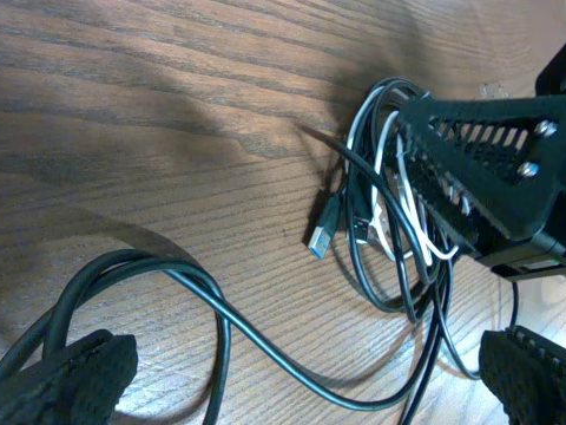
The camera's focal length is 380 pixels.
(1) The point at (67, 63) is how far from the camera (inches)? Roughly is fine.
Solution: Roughly 5 in
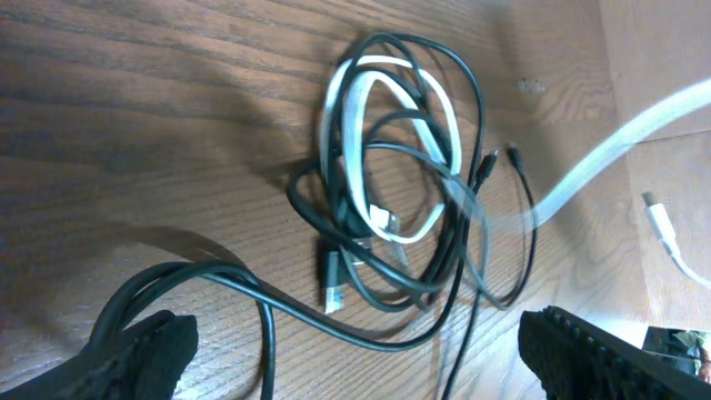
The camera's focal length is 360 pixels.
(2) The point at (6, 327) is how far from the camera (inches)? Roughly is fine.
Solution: Roughly 4 in
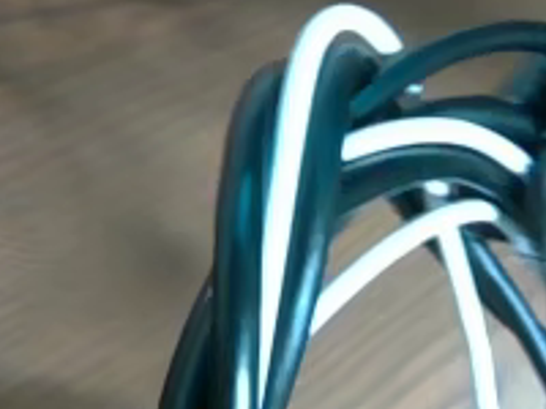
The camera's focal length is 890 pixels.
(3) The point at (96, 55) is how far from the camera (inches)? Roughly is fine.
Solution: Roughly 12 in
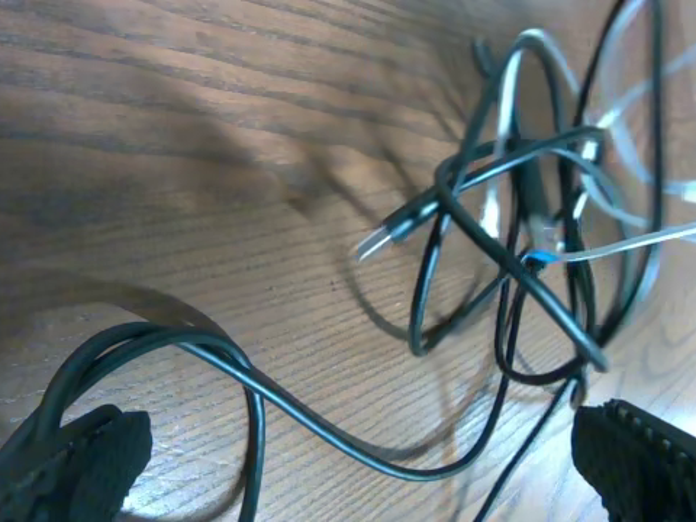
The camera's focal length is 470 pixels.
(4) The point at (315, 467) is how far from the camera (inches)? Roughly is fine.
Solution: Roughly 7 in
